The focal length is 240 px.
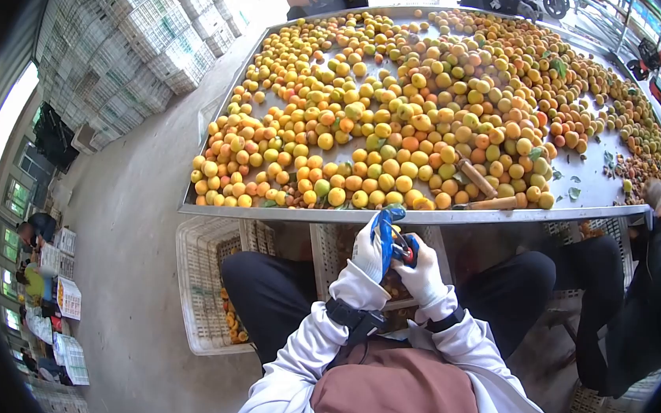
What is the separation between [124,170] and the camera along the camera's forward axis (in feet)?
5.601

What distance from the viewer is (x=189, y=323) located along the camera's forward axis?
2.281 ft

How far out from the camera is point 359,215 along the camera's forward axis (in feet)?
1.666

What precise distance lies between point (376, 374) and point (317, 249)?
43.8 cm

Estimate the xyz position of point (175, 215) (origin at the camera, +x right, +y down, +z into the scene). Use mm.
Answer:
(-932, 67, 1236)

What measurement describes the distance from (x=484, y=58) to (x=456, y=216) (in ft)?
1.657

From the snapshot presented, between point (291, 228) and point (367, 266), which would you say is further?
point (291, 228)

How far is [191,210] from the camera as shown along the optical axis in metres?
0.632

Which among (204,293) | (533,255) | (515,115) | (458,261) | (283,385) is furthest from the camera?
(204,293)

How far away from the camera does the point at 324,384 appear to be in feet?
0.923

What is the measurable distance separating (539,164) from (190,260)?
1.189m

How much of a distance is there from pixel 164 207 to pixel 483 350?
166.0 cm

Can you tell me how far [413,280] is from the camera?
14.36 inches

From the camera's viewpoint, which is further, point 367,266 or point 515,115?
point 515,115

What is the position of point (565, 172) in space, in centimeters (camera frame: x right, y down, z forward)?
(64.0, -8.2, 41.5)

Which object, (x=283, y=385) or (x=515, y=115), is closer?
(x=283, y=385)

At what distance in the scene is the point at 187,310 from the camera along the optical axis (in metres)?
0.722

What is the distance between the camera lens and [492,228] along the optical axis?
0.767 metres

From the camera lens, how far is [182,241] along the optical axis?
2.793 ft

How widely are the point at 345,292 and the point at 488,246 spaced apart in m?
0.705

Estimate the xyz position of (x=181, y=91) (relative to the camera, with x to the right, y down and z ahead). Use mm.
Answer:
(-1429, -1059, 1769)

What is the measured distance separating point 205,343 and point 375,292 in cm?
75.8

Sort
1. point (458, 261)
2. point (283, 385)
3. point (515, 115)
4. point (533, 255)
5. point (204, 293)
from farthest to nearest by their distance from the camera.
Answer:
1. point (204, 293)
2. point (458, 261)
3. point (515, 115)
4. point (533, 255)
5. point (283, 385)
